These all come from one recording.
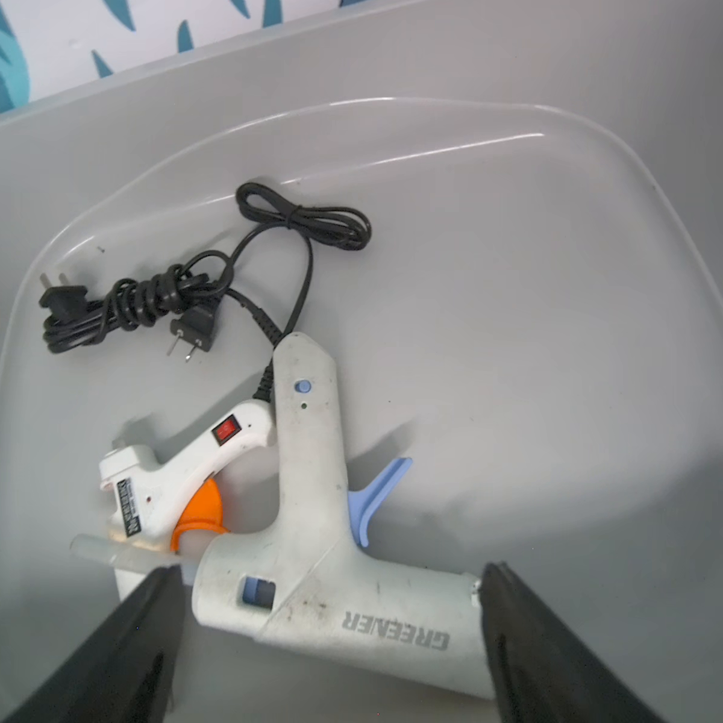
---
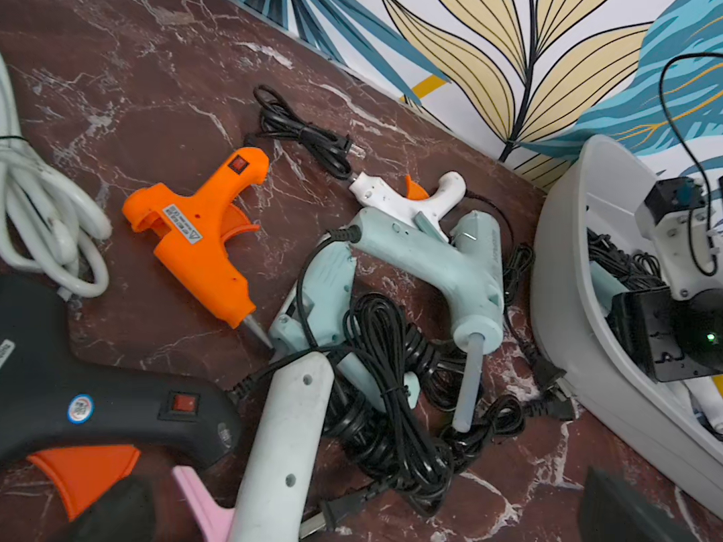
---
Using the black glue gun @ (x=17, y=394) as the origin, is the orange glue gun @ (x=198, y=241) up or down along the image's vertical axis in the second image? Up.
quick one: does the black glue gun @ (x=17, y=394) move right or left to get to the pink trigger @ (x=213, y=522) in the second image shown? Right.
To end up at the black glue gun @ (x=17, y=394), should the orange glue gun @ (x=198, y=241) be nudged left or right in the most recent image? Left.
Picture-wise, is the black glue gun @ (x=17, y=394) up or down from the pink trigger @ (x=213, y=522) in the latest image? Up.
